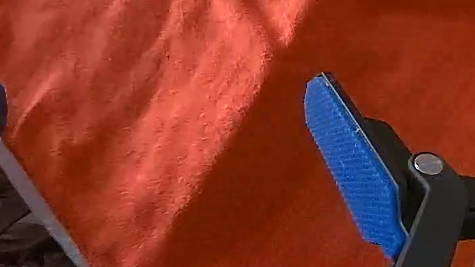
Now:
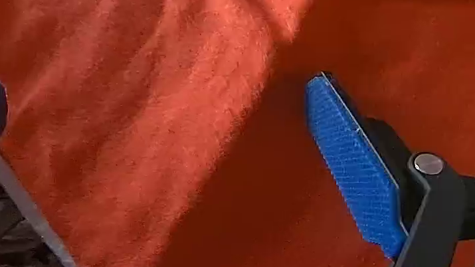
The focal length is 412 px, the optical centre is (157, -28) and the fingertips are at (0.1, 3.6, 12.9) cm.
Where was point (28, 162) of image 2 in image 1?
[37, 156]
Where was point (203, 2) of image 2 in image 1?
[207, 9]
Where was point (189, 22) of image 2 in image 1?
[193, 27]
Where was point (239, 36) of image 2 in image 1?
[240, 42]
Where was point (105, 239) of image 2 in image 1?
[112, 229]
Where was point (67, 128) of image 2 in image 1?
[76, 124]
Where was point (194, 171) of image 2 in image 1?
[197, 164]
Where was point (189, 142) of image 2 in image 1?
[192, 138]
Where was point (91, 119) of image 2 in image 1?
[99, 116]
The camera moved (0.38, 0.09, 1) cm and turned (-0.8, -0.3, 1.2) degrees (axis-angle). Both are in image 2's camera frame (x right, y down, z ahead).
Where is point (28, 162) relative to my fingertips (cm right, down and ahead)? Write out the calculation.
Match in image 1: (37, 156)
Lens distortion: too large to triangulate
Depth by eye: about 13.5 cm
Right of the camera: about -4.8 cm
Down from the camera: about 7.0 cm
From the fingertips = (right, down, depth) - fingertips = (-4.8, 7.0, 13.5) - (0.1, 3.6, 12.9) = (-4.9, 3.4, 0.6) cm
Between the fingers? no
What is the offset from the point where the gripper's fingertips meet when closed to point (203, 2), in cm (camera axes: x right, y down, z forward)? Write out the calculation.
Match in image 1: (207, 9)
Lens distortion: small
Corrected for the turn = (207, 9) rotated by (0.8, 0.3, -1.2) degrees = (210, 2)
Shift in x = 210 - 203 = 7 px, too small to triangulate
Depth by eye: about 13.6 cm
Right of the camera = (x - centre x) * depth / focal length = (203 - 157) * 13.6 / 412 = 1.5 cm
Down from the camera = (y - centre y) * depth / focal length = (2 - (-28)) * 13.6 / 412 = 1.0 cm
From the fingertips = (right, down, depth) - fingertips = (1.5, 1.0, 13.6) - (0.1, 3.6, 12.9) = (1.4, -2.6, 0.7) cm
Between the fingers? no
